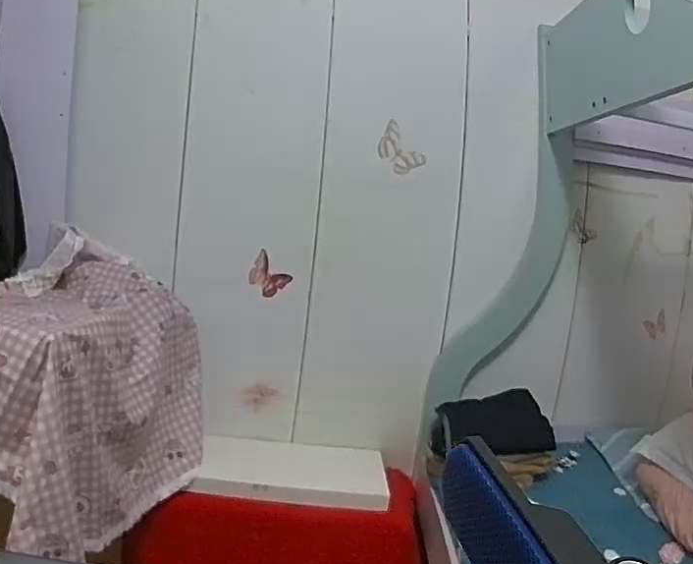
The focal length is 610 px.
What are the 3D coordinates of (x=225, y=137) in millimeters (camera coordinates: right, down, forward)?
(-341, -420, 1700)

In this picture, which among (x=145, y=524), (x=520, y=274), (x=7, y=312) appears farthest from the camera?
(x=520, y=274)

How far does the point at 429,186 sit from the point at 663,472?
1.022 meters

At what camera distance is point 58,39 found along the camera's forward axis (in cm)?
158.0

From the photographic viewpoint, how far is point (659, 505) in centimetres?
133.1

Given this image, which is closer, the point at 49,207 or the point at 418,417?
the point at 49,207

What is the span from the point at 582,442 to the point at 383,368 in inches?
27.89

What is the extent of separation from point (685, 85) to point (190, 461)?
4.671 feet

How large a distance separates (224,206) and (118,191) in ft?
1.070

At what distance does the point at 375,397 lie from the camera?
1.796 meters

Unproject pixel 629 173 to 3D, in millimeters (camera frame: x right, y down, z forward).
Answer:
(896, -325, 1725)

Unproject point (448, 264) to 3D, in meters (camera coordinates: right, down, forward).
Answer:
(0.298, -0.049, 1.755)

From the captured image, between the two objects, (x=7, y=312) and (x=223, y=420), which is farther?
(x=223, y=420)

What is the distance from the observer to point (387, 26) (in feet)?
5.509

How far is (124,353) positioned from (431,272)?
0.897 meters

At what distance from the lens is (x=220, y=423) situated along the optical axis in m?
1.791

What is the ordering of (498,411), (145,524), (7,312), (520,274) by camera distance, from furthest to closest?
(520,274) → (498,411) → (145,524) → (7,312)

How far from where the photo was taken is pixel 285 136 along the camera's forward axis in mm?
1706

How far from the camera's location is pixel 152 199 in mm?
1709

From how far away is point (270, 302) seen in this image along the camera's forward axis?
1.757m

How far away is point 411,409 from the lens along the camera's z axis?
1802mm

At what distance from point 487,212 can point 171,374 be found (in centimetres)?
99.5

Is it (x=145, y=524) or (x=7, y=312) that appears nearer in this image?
(x=7, y=312)
